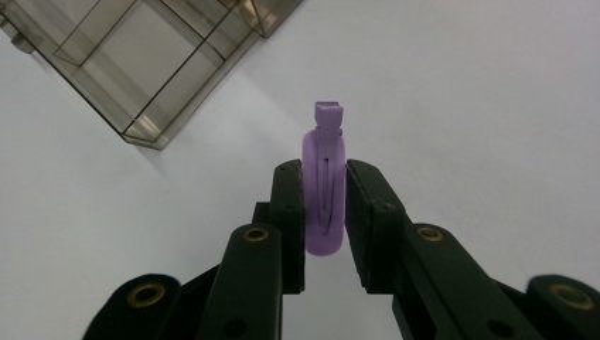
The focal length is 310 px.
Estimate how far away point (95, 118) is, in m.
0.188
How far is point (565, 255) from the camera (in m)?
0.153
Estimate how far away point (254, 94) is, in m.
0.178
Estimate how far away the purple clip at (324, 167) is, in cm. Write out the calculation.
True size ≈ 5.0 cm
Edges: (324, 102), (324, 255)
Apparent size = 255 − 102 = 153 px
Depth = focal length × true size / apparent size = 310 × 5.0 / 153 = 10.1 cm
